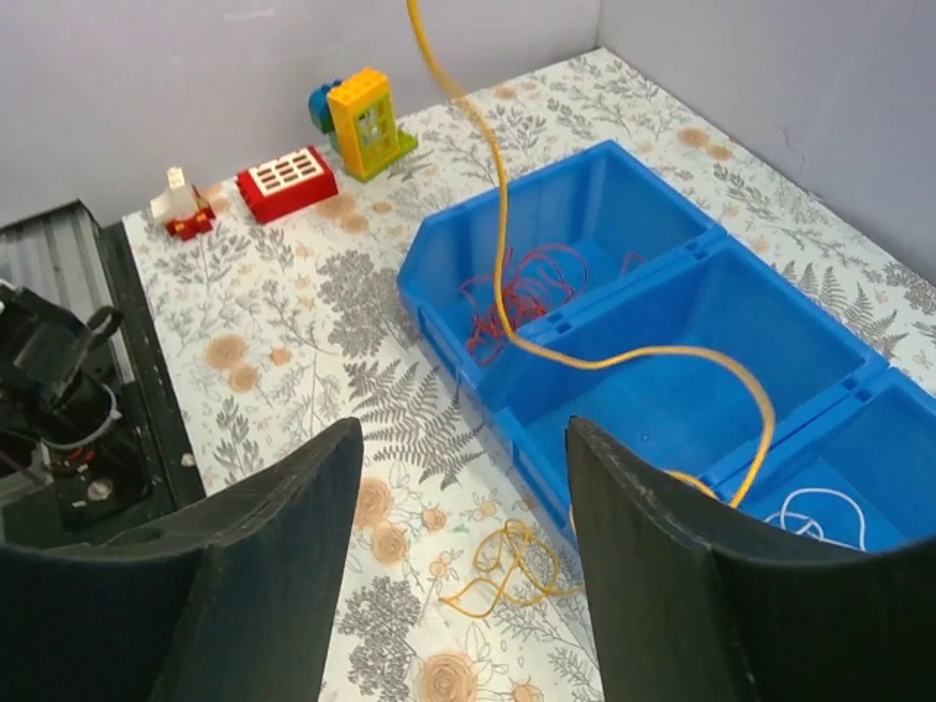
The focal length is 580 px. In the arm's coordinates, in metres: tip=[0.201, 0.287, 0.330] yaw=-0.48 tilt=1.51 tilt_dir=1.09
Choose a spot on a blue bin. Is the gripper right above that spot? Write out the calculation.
Blue bin: at (850, 481)
Where the gripper would land: (485, 652)
Error right in the picture: about 0.288 m
Error up in the picture: about 0.115 m
Picture right, in the arm's axes = (cos(yaw), sin(yaw)) = (cos(-0.48), sin(-0.48)) = (0.887, -0.462)
Picture up, in the arm's axes = (-sin(yaw), cos(yaw)) = (0.462, 0.887)
Move = error right * picture right + error up * picture up = 0.288 * (0.887, -0.462) + 0.115 * (0.462, 0.887) = (0.309, -0.031) m
Target = tip + move = (0.201, 0.287) + (0.309, -0.031) = (0.510, 0.256) m
Length of the move = sqrt(0.309^2 + (-0.031)^2) = 0.311 m
Lined up (within 0.02 m)? 0.311 >= 0.02, so no
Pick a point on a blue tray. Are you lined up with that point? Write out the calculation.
Blue tray: at (699, 291)
Where the gripper would land: (485, 652)
Error right in the picture: about 0.188 m
Error up in the picture: about 0.266 m
Picture right, in the arm's axes = (cos(yaw), sin(yaw)) = (cos(-0.48), sin(-0.48)) = (0.887, -0.462)
Picture up, in the arm's axes = (-sin(yaw), cos(yaw)) = (0.462, 0.887)
Move = error right * picture right + error up * picture up = 0.188 * (0.887, -0.462) + 0.266 * (0.462, 0.887) = (0.290, 0.149) m
Target = tip + move = (0.201, 0.287) + (0.290, 0.149) = (0.491, 0.436) m
Length of the move = sqrt(0.290^2 + 0.149^2) = 0.326 m
Lined up (within 0.02 m)? 0.326 >= 0.02, so no
